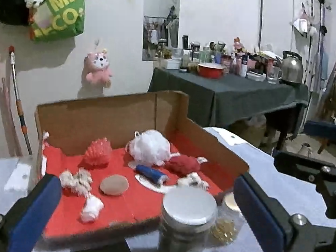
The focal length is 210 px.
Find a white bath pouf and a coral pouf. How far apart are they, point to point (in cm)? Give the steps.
White bath pouf: pixel (150, 147), depth ≈ 43.6 cm
Coral pouf: pixel (97, 152), depth ≈ 42.3 cm
Offset in the image plane ≈ 11.2 cm
Depth offset = 43.6 - 42.3 = 1.3 cm
Straight-line distance = √(offset in the image plane² + depth offset²) = √(11.2² + 1.3²) = 11.3 cm
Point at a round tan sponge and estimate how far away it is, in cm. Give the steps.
Position in the image: (114, 185)
Opposite edges: (99, 185), (129, 185)
Span in the image = 129 - 99 = 30 px
Real span ≈ 5.7 cm
Distance = focal length · real span / span in the image = 210 · 5.7 / 30 = 39.9 cm
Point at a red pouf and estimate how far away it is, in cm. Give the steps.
Position in the image: (182, 164)
Opposite edges: (165, 161), (200, 169)
Span in the image = √((200 - 165)² + (169 - 161)²) = 36 px
Real span ≈ 7.7 cm
Distance = focal length · real span / span in the image = 210 · 7.7 / 36 = 44.9 cm
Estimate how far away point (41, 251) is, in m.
0.231
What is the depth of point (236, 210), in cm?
23.9
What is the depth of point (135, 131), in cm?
52.4
